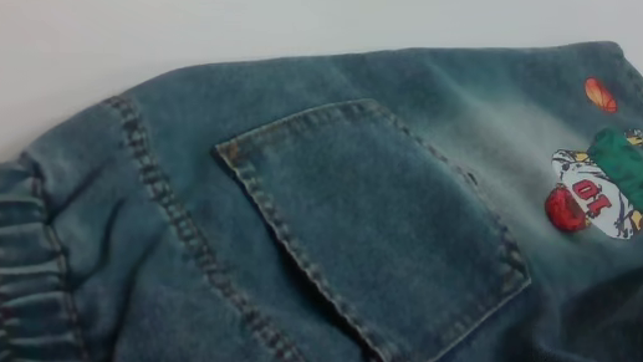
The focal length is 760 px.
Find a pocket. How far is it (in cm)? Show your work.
Position in the image: (392, 230)
Endpoints: (297, 114), (473, 330)
Size in pixels = sqrt((473 - 297)^2 + (330 - 114)^2) = 279 px
Real size ≈ 12.1 cm
Depth = focal length * real size / size in pixels = 760 * 12.1 / 279 = 33.0 cm
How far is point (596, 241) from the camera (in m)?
0.41
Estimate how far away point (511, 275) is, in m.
0.35
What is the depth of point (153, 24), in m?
0.36
